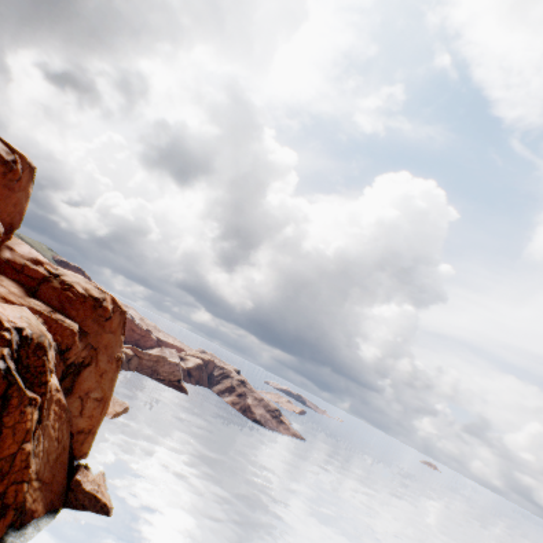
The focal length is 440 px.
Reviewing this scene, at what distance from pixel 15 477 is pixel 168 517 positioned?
2385cm

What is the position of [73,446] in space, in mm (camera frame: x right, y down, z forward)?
(-23414, 20691, 48147)

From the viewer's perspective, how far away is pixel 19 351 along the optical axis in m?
29.8

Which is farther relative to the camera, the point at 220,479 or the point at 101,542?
the point at 220,479

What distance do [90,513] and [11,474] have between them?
14652mm

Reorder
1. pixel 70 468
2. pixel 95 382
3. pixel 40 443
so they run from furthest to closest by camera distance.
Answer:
1. pixel 95 382
2. pixel 70 468
3. pixel 40 443

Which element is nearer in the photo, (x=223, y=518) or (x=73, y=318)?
(x=73, y=318)

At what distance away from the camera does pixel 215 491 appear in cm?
6297

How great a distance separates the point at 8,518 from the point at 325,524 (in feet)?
196

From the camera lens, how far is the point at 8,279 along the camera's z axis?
42.6 metres

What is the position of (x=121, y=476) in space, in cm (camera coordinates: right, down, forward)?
(-1884, 2573, 5152)

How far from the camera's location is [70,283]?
159 ft

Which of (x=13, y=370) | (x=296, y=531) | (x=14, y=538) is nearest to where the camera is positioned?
(x=13, y=370)

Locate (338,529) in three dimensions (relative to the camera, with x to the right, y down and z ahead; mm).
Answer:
(11382, 45522, 76036)

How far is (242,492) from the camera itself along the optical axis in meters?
68.6

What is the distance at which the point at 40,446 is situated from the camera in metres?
35.9

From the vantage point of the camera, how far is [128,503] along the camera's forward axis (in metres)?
45.8

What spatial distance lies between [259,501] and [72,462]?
1377 inches

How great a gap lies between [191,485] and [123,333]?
2436 centimetres

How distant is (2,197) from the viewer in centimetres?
3740

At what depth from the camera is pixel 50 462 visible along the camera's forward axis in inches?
1496

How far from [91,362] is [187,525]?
72.3 ft

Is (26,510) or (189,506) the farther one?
(189,506)
